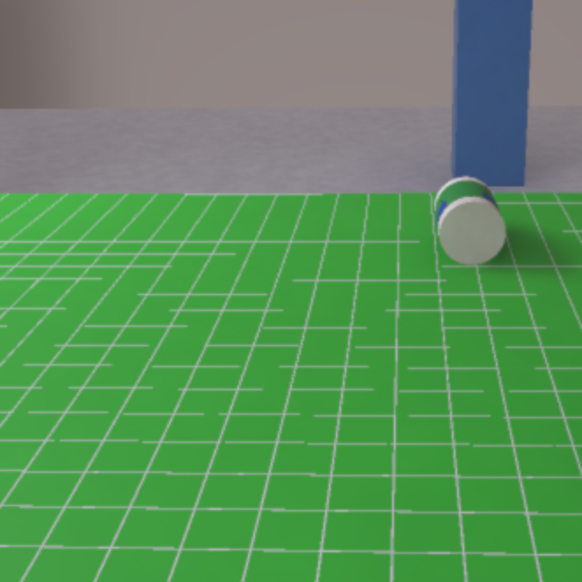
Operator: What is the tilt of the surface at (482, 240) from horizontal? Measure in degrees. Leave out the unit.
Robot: 90
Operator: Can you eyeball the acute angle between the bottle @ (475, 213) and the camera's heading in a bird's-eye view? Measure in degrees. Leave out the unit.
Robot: 6
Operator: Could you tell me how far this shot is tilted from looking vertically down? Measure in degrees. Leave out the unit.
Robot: 69
